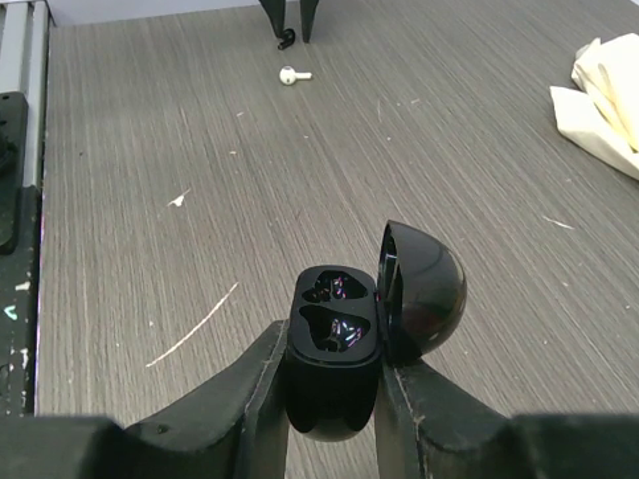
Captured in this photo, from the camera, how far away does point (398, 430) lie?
76mm

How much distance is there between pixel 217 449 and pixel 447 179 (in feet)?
1.279

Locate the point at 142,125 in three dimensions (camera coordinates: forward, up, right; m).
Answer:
(0.472, 0.101, -0.157)

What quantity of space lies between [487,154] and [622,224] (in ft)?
0.401

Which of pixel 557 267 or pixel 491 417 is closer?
pixel 491 417

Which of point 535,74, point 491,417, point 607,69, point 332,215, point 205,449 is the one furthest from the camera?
point 535,74

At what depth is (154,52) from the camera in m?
0.559

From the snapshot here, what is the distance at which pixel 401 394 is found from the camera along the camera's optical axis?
0.090 meters

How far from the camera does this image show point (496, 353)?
0.313 metres

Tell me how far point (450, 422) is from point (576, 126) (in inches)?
17.62

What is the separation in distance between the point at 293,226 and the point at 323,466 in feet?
0.581

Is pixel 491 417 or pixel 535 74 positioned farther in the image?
pixel 535 74

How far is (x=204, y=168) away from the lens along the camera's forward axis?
1.412 ft

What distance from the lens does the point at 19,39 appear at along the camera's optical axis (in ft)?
1.859

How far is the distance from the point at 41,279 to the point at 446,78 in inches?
16.11

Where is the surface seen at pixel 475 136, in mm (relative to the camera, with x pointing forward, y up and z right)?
(465, 91, 140)

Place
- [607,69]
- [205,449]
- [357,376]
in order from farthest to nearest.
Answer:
[607,69]
[357,376]
[205,449]

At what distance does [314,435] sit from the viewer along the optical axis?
0.117 m

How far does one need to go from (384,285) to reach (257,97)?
0.412 m

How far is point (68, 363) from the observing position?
0.309 metres

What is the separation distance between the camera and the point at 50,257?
36.5 centimetres

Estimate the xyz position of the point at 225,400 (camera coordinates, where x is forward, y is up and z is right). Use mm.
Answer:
(88, -27, -16)
